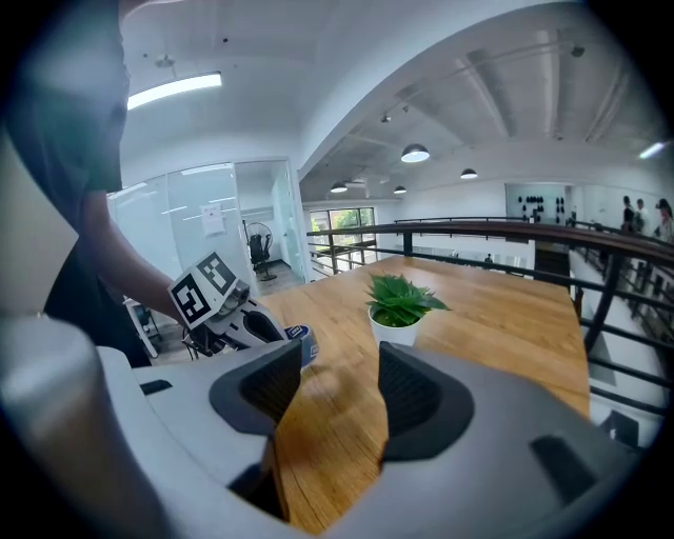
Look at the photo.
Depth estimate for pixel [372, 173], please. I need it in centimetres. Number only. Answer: 537
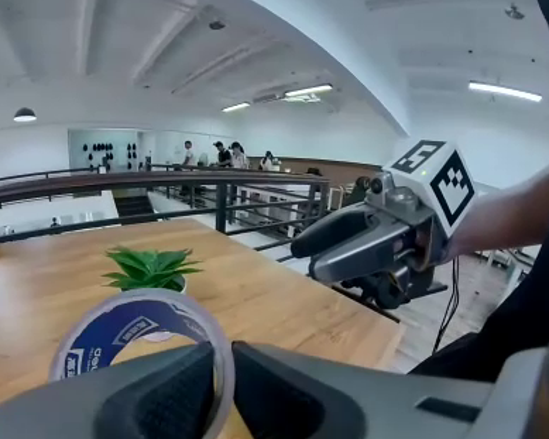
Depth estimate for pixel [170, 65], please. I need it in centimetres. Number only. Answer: 401
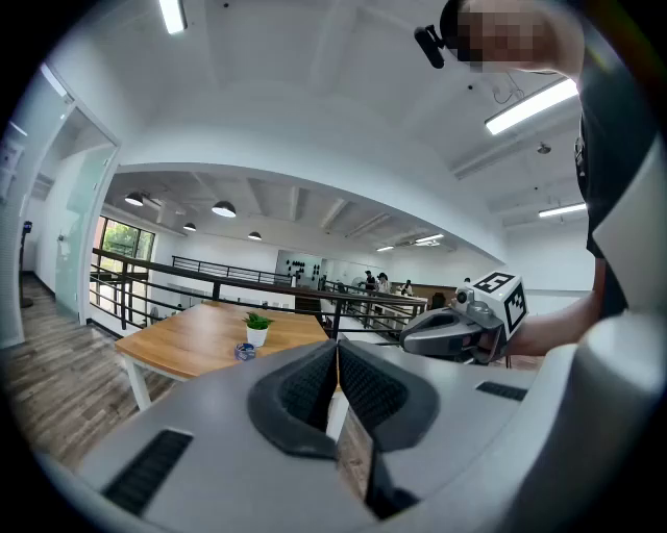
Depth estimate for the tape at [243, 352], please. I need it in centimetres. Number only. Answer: 53
